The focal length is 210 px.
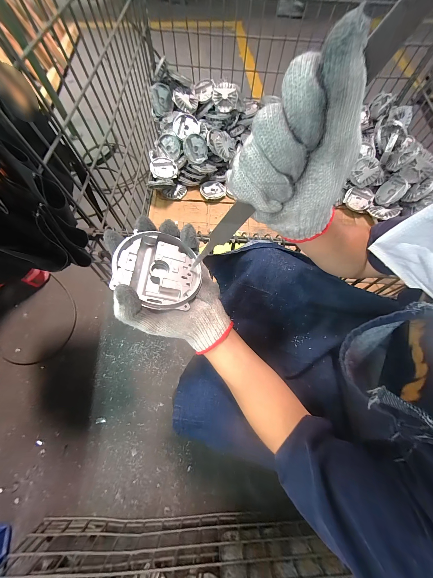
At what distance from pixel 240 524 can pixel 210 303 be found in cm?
64.2

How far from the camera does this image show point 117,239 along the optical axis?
26.3cm

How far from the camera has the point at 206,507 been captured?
648 mm

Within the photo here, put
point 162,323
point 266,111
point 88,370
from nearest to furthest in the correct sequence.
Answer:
point 266,111 < point 162,323 < point 88,370

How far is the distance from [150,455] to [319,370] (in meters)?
0.64

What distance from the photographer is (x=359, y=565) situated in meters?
0.17

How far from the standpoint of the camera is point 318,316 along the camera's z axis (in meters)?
0.42

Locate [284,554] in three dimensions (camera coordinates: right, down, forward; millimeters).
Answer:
(146, 573, 452)

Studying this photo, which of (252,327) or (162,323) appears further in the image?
(252,327)

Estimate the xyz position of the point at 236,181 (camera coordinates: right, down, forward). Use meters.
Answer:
(0.018, -0.096, 0.187)

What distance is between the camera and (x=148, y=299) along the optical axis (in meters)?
0.24

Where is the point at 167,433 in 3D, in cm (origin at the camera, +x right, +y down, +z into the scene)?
(-16.8, 49.7, 72.2)

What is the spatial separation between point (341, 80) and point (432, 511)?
303 mm

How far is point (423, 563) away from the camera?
0.460 ft

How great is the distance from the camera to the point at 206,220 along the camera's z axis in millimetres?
898

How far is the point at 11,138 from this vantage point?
0.34 m

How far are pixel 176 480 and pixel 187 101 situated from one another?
1.49 metres

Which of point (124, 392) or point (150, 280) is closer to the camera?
point (150, 280)

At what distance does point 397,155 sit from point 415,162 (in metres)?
0.07

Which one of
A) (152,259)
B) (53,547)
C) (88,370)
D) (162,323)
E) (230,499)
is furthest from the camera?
(88,370)

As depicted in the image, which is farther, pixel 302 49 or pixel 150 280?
pixel 302 49

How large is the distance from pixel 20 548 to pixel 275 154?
896 mm

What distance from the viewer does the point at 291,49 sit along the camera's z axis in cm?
85.2
